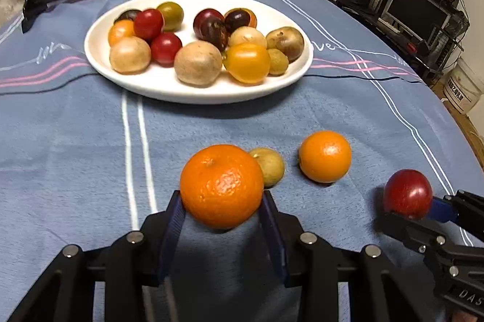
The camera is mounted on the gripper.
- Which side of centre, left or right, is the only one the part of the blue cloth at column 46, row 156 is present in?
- Left
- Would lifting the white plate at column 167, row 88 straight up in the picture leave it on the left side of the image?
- Yes
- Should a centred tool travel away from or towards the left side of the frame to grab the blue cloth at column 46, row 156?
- Towards
